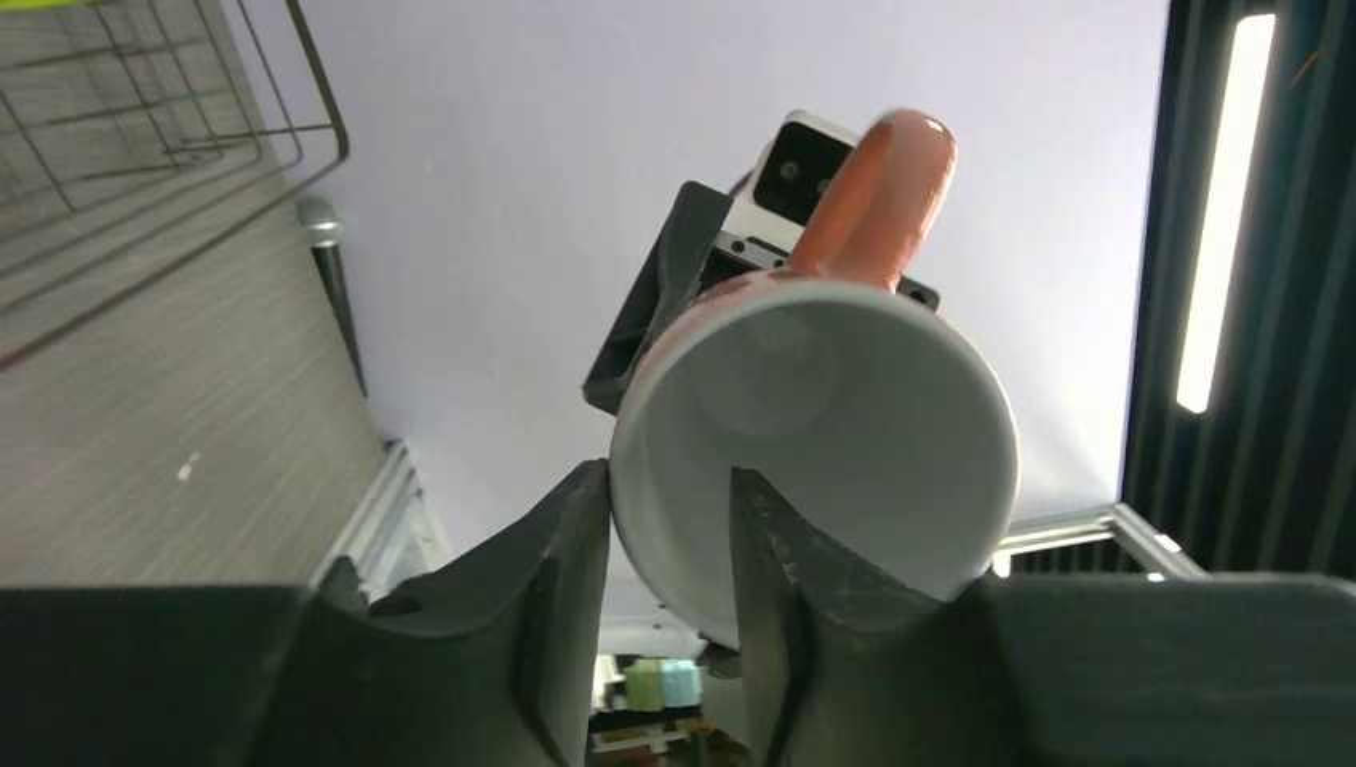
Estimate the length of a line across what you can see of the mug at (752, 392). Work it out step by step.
Actual span ≈ 6.8 cm
Opposite edges: (615, 421), (972, 347)
Span in the image = √((972 - 615)² + (421 - 347)²) = 365 px
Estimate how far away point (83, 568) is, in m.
0.389
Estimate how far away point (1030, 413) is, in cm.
89.6
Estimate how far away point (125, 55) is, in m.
0.489
